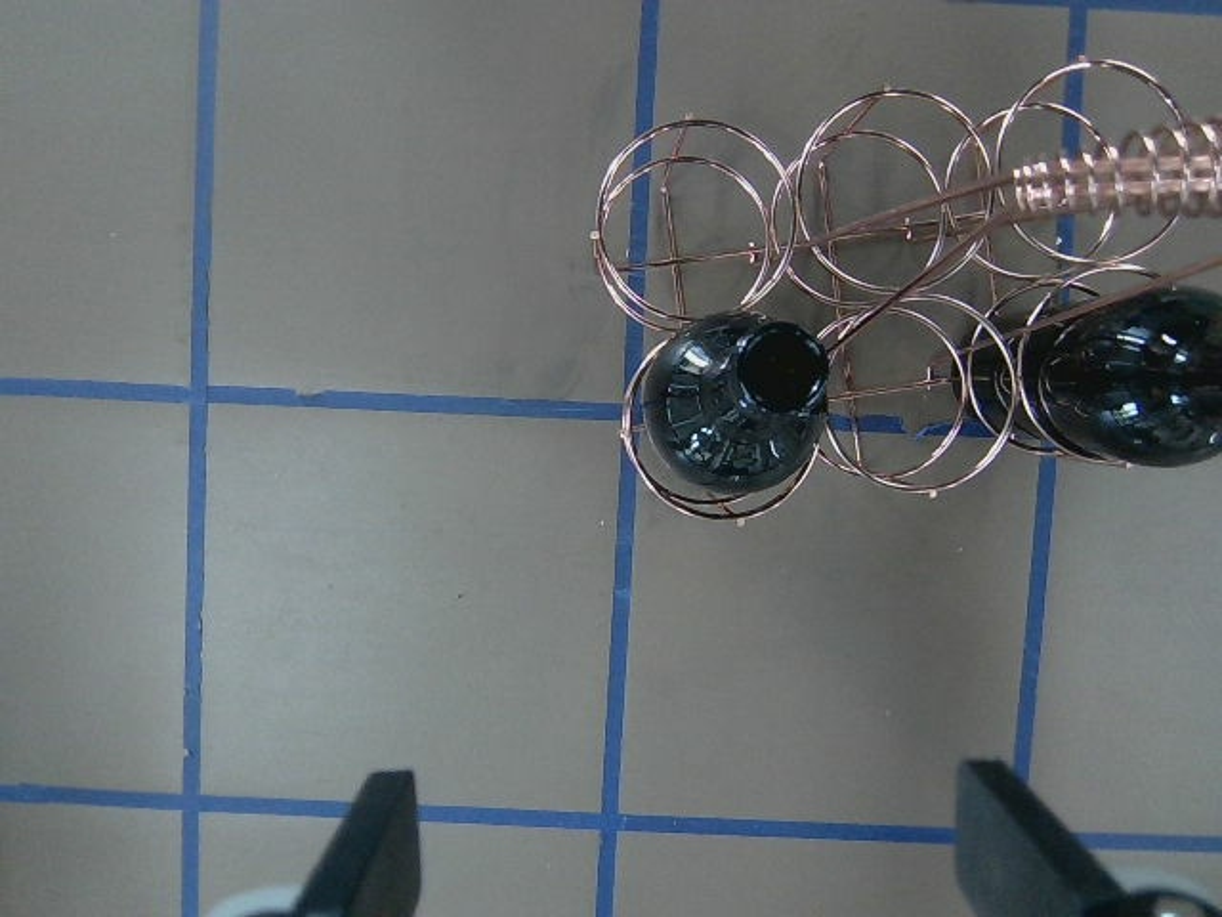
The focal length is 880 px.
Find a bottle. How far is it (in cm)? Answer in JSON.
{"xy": [736, 386], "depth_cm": 24.8}
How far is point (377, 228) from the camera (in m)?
0.490
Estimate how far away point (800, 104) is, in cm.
48.6
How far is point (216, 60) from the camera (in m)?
0.483
